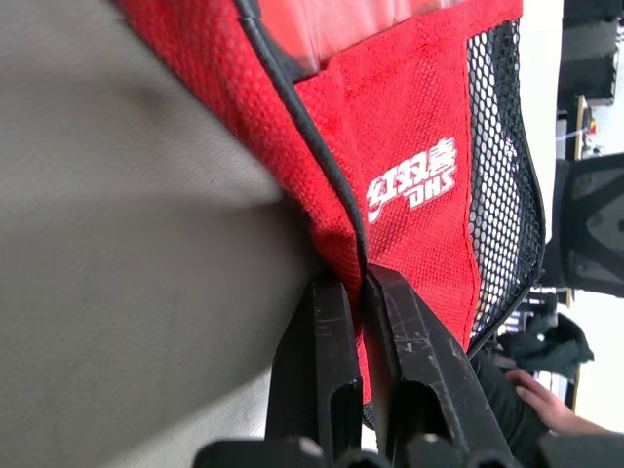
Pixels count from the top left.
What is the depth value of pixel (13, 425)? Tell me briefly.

The camera sees pixel (13, 425) at a depth of 0.060 m.

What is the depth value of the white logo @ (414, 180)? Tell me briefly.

The camera sees the white logo @ (414, 180) at a depth of 0.118 m.

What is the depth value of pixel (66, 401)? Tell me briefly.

The camera sees pixel (66, 401) at a depth of 0.065 m.

